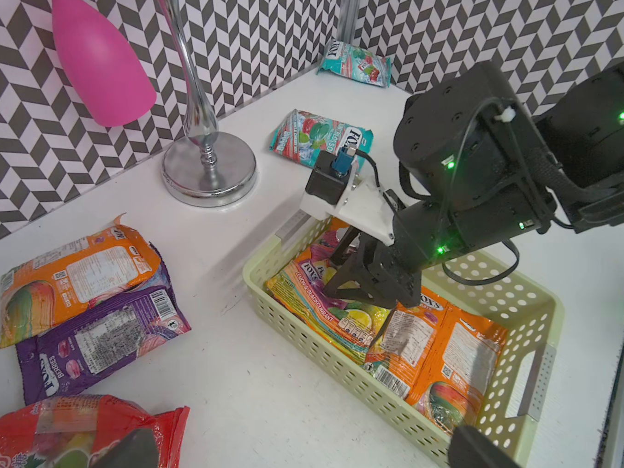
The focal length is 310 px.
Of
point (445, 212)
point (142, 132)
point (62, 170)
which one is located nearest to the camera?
point (445, 212)

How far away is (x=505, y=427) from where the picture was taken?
0.287 meters

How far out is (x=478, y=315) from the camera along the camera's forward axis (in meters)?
0.416

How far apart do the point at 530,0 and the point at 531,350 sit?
560mm

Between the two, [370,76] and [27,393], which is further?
[370,76]

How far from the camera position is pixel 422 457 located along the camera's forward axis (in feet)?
1.015

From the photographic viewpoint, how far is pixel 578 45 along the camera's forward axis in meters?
0.583

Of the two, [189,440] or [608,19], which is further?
[608,19]

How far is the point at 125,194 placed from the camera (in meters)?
0.455

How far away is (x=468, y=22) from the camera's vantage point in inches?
25.43

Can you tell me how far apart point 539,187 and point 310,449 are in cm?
28.9

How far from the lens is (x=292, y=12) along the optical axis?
62.1 cm

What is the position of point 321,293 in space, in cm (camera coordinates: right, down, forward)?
(1.1, 6.9, 37.4)

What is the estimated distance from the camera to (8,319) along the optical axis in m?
0.284

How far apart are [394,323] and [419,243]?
125mm

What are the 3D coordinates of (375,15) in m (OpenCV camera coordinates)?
(0.136, -0.444, 0.730)

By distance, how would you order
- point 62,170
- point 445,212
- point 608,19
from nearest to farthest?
point 445,212, point 62,170, point 608,19

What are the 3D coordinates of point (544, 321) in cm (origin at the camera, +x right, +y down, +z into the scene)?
(24.8, 8.9, 35.0)

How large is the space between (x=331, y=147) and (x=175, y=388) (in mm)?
403

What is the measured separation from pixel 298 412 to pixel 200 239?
24.7 cm

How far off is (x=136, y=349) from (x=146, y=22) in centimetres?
40.0

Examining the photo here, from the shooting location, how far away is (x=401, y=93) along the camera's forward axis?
2.309ft

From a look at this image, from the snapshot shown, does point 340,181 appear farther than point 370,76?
No
